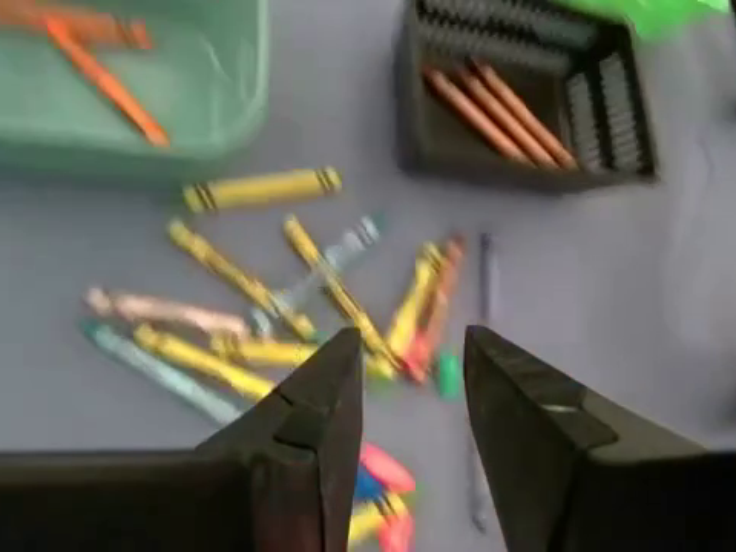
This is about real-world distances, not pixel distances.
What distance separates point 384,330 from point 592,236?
0.542 feet

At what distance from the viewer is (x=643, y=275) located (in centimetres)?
33.9

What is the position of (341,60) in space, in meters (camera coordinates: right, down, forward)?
(-0.016, -0.125, 0.290)

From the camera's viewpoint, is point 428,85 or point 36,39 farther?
point 428,85

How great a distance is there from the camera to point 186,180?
226 mm

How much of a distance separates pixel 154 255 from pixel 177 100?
0.079 metres

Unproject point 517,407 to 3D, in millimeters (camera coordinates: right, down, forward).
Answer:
(23, 20, 77)

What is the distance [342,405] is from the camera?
0.075 metres

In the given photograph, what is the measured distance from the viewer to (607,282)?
12.80 inches

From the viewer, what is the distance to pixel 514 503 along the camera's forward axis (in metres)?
0.080

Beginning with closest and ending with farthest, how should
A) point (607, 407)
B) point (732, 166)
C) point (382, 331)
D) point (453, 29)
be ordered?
point (607, 407) < point (382, 331) < point (453, 29) < point (732, 166)

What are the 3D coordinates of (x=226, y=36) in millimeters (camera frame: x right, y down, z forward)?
(-71, -119, 247)

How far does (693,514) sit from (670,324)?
344mm

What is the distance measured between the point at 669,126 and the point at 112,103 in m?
0.387

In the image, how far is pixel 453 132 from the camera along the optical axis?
0.305 m

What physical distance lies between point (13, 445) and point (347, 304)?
5.88 inches

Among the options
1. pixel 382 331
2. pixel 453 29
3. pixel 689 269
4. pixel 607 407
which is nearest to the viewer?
pixel 607 407

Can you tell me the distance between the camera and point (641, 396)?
313 millimetres

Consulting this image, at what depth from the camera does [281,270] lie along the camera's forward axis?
24.7 centimetres

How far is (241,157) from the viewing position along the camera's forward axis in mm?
253

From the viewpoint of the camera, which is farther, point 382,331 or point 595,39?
point 595,39

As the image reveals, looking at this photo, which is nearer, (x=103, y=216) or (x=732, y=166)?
(x=103, y=216)
